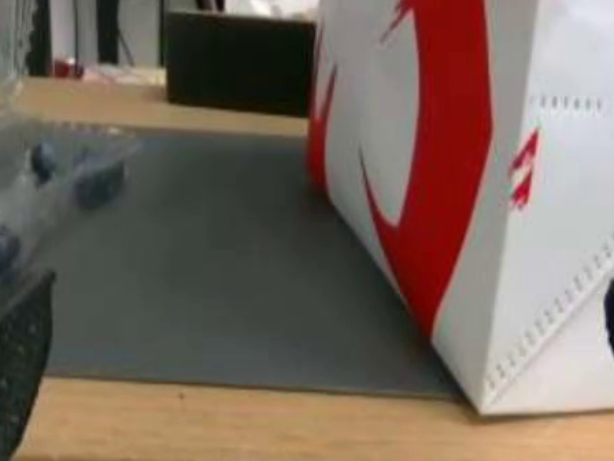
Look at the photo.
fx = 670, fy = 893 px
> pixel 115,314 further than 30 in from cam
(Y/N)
N
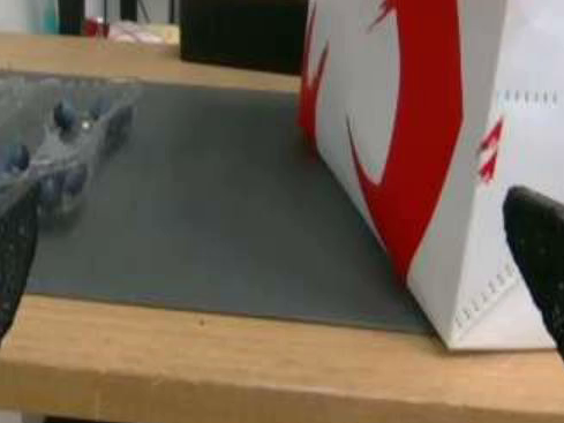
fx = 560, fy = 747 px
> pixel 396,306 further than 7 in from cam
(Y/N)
Y
